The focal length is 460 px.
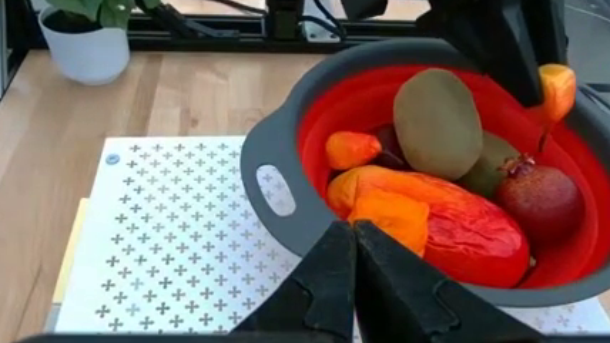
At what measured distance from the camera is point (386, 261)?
0.265ft

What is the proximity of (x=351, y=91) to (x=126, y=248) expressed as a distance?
17.9cm

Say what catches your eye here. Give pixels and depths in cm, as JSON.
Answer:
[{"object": "dark red ball", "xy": [540, 202], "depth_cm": 25.3}]

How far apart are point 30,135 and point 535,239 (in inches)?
20.77

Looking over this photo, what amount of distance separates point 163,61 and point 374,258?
2.062 ft

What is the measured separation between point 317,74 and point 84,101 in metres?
0.404

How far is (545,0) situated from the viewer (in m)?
0.262

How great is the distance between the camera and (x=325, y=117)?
0.298 meters

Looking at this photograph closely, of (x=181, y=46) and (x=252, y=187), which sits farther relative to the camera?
(x=181, y=46)

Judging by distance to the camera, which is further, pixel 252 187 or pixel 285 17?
pixel 285 17

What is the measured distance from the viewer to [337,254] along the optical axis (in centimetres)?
8.4

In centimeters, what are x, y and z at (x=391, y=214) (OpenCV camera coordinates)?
(4.3, 2.1, 22.8)

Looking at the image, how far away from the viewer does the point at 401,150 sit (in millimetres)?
287

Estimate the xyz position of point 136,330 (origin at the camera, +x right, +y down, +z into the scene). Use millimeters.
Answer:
(-93, 88, 253)

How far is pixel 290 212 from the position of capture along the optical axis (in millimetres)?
223

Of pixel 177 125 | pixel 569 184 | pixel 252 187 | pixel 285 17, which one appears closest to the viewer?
pixel 252 187

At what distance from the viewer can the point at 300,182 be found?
229 mm

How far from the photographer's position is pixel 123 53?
1.937ft
